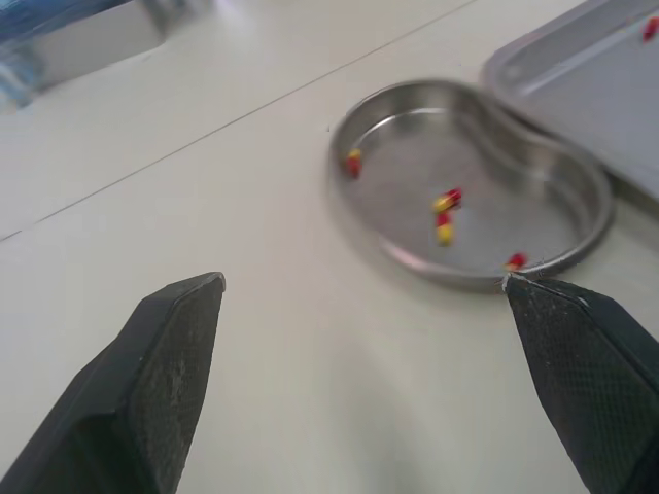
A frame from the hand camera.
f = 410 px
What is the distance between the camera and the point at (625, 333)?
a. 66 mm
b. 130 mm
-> a
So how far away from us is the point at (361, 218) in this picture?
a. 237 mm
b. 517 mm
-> a
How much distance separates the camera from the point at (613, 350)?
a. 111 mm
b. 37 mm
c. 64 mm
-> c
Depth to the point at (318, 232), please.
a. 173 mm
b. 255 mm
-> b
